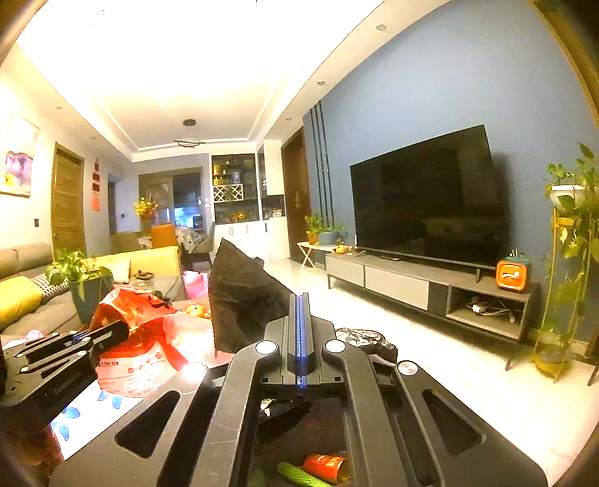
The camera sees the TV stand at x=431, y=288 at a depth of 121 centimetres.
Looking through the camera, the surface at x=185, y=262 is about 321 centimetres away.
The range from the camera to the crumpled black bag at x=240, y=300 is 13 centimetres.
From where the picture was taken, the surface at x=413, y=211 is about 158 centimetres away.
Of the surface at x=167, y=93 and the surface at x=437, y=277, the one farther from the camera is the surface at x=167, y=93.
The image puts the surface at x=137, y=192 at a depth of 411 centimetres.
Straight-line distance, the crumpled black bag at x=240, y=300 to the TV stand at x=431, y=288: 138 centimetres.
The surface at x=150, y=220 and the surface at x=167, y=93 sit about 255 centimetres from each other.
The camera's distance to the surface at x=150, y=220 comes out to 391 centimetres.
